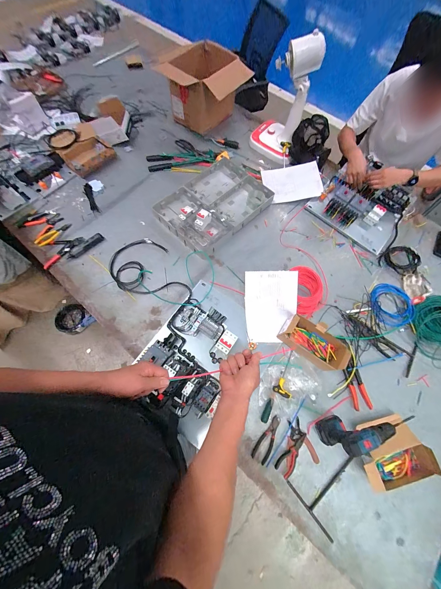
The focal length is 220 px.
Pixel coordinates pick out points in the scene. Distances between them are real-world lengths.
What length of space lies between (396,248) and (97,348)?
1763 millimetres

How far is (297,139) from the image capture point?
3.863ft

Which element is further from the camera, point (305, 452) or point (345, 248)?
point (345, 248)

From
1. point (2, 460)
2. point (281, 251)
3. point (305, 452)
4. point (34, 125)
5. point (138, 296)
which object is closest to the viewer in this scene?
point (2, 460)

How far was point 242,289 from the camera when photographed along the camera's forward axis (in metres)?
0.979

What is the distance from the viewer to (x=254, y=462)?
742 mm

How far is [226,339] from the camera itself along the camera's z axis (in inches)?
32.12

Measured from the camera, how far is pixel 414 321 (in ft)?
3.040

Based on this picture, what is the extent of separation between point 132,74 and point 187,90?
359 mm

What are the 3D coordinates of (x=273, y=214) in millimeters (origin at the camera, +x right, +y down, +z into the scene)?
(269, -405, 1138)

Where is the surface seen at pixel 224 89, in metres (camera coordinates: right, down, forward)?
(0.021, -1.008, 1.103)

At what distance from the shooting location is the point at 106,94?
4.041 feet

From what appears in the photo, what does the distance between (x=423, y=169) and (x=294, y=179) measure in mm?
624

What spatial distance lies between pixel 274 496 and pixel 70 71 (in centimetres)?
231.1

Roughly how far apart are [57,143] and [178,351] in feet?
3.953

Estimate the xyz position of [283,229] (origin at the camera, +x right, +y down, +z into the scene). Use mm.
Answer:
(296, -304, 1060)

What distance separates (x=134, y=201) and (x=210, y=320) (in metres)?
0.717

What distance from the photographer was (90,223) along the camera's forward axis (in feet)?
3.343

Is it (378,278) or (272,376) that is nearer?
(272,376)

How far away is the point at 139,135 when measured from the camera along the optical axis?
1.174 m

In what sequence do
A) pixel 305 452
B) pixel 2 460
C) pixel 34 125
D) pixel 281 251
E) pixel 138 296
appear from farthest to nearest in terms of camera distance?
pixel 34 125 → pixel 281 251 → pixel 138 296 → pixel 305 452 → pixel 2 460

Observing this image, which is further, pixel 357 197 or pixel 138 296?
pixel 357 197

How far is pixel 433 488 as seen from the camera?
69.1 cm
